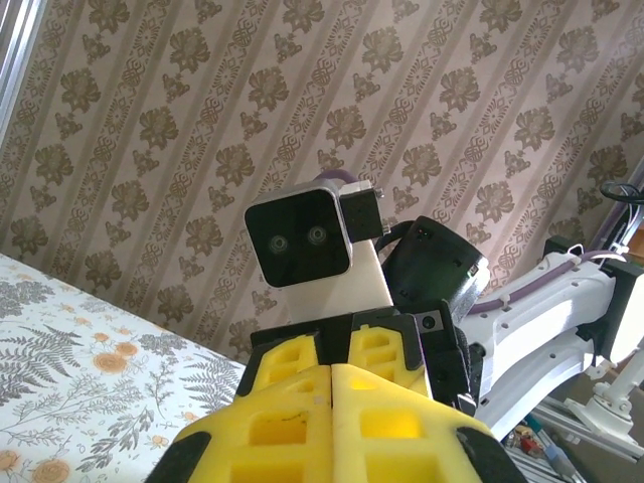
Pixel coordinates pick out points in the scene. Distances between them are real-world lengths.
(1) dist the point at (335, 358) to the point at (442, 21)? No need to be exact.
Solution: 0.63 metres.
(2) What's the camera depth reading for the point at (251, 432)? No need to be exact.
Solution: 0.07 metres.
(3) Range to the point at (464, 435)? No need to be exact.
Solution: 0.06 metres.
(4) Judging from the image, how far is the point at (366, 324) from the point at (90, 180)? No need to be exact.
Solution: 0.68 metres.
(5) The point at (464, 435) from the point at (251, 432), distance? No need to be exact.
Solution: 0.04 metres.
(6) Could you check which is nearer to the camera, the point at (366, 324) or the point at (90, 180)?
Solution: The point at (366, 324).
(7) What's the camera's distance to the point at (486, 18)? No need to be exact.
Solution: 0.61 metres.
